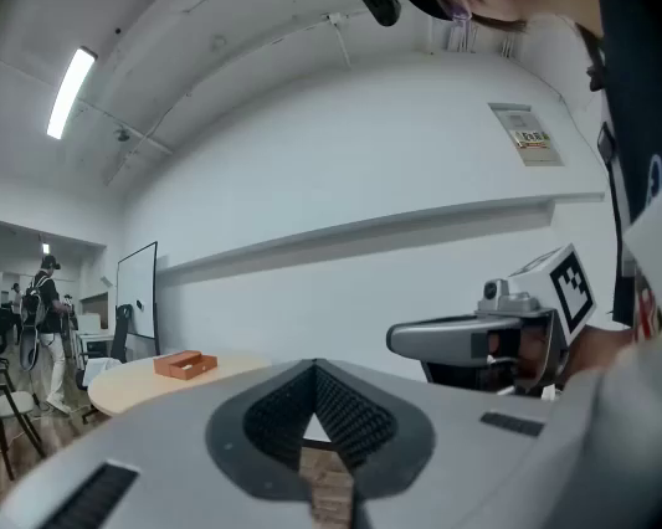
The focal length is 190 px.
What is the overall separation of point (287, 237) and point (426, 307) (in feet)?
2.944

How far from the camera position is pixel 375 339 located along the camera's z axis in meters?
1.005

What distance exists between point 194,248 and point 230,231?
1.422ft

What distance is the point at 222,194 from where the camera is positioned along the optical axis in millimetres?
1325

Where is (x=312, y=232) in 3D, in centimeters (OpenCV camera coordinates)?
(-10.8, -18.6, 108.2)

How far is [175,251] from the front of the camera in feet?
4.608

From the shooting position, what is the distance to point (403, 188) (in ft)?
3.131

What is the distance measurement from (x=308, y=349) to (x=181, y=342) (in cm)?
138.8

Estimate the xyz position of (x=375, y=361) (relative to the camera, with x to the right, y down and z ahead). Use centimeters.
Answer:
(26.2, 55.3, 98.6)

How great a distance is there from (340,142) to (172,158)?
2.304 metres

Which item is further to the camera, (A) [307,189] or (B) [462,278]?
(A) [307,189]

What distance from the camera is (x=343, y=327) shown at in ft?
3.497

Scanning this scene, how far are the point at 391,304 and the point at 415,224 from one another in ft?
1.567

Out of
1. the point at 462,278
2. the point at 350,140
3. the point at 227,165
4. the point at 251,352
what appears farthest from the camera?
the point at 227,165

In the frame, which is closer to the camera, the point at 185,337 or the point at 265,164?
the point at 265,164

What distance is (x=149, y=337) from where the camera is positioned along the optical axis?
3.893 ft

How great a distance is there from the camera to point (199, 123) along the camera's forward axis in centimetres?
157.4

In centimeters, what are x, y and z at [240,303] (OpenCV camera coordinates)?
(-68.1, 29.5, 129.4)

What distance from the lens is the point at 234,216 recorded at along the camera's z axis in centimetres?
124.6

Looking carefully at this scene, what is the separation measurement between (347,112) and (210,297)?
1.802 metres

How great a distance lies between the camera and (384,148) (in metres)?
1.016

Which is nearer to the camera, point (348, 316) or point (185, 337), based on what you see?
point (348, 316)

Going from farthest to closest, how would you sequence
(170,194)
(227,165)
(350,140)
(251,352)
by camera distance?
1. (170,194)
2. (227,165)
3. (251,352)
4. (350,140)
